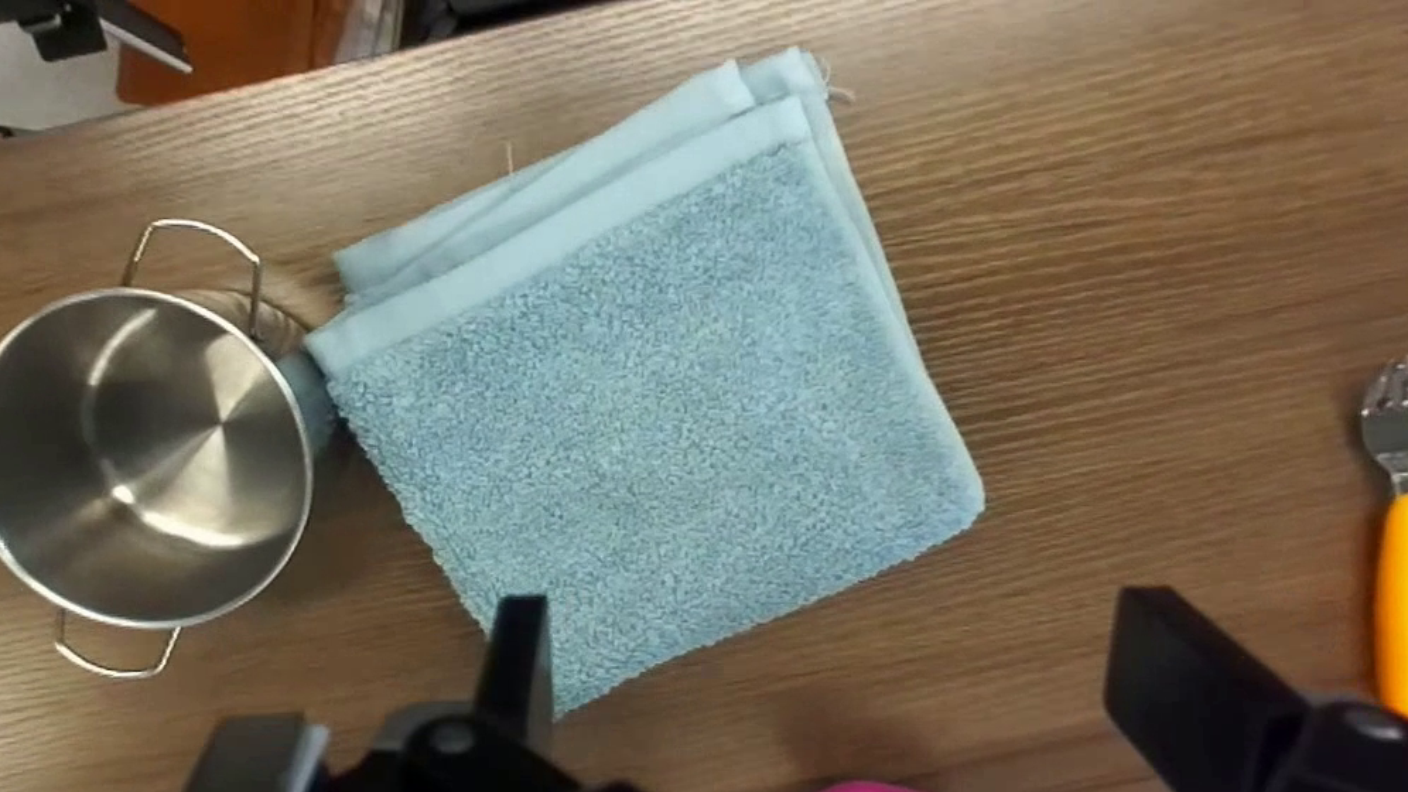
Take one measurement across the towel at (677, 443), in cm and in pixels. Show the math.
Actual size: about 17.1 cm
Edges: (542, 160), (762, 622)
Size in the image = sqrt((762 - 542)^2 + (622 - 160)^2) = 512 px
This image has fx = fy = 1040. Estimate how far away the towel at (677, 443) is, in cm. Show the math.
Distance = focal length * actual size / size in the image = 1040 * 17.1 / 512 = 34.7 cm
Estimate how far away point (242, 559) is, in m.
0.346
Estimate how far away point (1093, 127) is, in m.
0.342
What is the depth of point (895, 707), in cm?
39.2
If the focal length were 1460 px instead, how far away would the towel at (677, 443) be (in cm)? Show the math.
Distance = focal length * actual size / size in the image = 1460 * 17.1 / 512 = 48.8 cm
